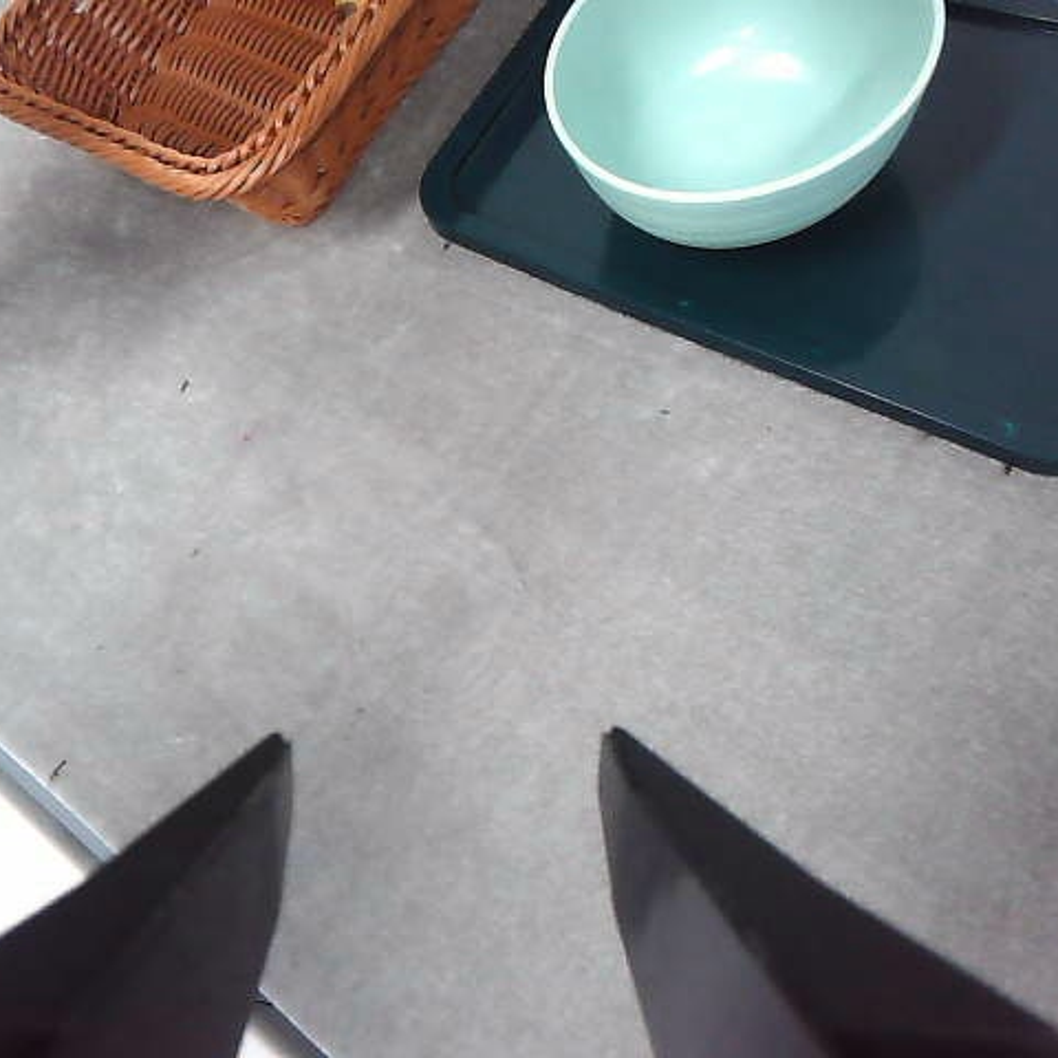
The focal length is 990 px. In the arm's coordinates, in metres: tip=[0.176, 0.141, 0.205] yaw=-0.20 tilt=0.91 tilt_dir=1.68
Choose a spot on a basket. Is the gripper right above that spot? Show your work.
Basket: at (214, 91)
Spot straight below the gripper: (677, 920)
Error right in the picture ≈ -0.173 m
Error up in the picture ≈ 0.364 m
Picture right, in the arm's axes = (cos(yaw), sin(yaw)) = (cos(-0.20), sin(-0.20)) = (0.980, -0.199)
Picture up, in the arm's axes = (-sin(yaw), cos(yaw)) = (0.199, 0.980)
Move = error right × picture right + error up × picture up = -0.173 × (0.980, -0.199) + 0.364 × (0.199, 0.980) = (-0.097, 0.391) m
New position = tip + move = (0.176, 0.141) + (-0.097, 0.391) = (0.079, 0.532) m
Distance to move = √((-0.097)² + 0.391²) = 0.403 m
Lined up (within 0.02 m)? 0.403 ≥ 0.02, so no
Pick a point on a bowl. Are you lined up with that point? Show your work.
Bowl: at (743, 113)
Spot straight below the gripper: (677, 920)
Error right in the picture ≈ 0.054 m
Error up in the picture ≈ 0.273 m
Picture right, in the arm's axes = (cos(yaw), sin(yaw)) = (cos(-0.20), sin(-0.20)) = (0.980, -0.199)
Picture up, in the arm's axes = (-sin(yaw), cos(yaw)) = (0.199, 0.980)
Move = error right × picture right + error up × picture up = 0.054 × (0.980, -0.199) + 0.273 × (0.199, 0.980) = (0.107, 0.257) m
New position = tip + move = (0.176, 0.141) + (0.107, 0.257) = (0.283, 0.398) m
Distance to move = √(0.107² + 0.257²) = 0.278 m
Lined up (within 0.02 m)? 0.278 ≥ 0.02, so no
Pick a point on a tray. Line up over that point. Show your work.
Tray: at (975, 309)
Spot straight below the gripper: (677, 920)
Error right in the picture ≈ 0.110 m
Error up in the picture ≈ 0.175 m
Picture right, in the arm's axes = (cos(yaw), sin(yaw)) = (cos(-0.20), sin(-0.20)) = (0.980, -0.199)
Picture up, in the arm's axes = (-sin(yaw), cos(yaw)) = (0.199, 0.980)
Move = error right × picture right + error up × picture up = 0.110 × (0.980, -0.199) + 0.175 × (0.199, 0.980) = (0.143, 0.150) m
New position = tip + move = (0.176, 0.141) + (0.143, 0.150) = (0.319, 0.291) m
Distance to move = √(0.143² + 0.150²) = 0.207 m
Lined up before the move (within 0.02 m)? 0.207 ≥ 0.02, so no
